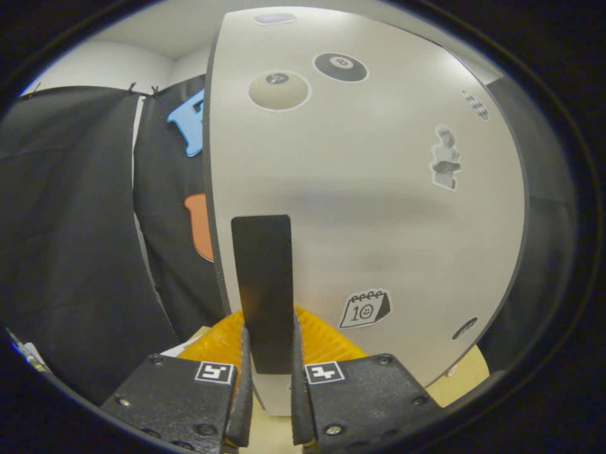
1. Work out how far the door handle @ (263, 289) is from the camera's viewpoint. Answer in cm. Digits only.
10.8
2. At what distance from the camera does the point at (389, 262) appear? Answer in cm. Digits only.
15.3
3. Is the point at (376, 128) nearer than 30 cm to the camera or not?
Yes.
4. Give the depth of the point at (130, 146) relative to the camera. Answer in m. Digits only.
0.701
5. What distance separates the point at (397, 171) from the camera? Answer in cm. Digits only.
14.0
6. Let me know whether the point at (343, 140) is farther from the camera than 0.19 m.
No.
